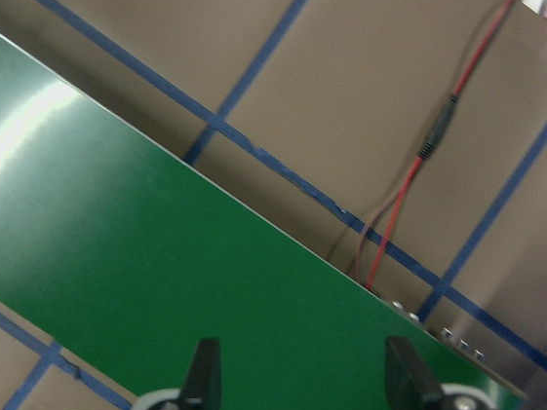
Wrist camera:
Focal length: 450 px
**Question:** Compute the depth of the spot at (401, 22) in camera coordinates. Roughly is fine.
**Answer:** Around 38 centimetres

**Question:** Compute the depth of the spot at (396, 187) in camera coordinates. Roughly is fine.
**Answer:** Around 39 centimetres

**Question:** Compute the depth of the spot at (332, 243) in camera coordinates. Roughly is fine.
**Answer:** Around 38 centimetres

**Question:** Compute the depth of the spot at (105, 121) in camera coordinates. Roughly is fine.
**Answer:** Around 30 centimetres

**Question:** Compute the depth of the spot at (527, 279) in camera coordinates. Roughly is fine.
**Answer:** Around 39 centimetres

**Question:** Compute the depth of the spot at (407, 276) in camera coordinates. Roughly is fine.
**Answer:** Around 39 centimetres

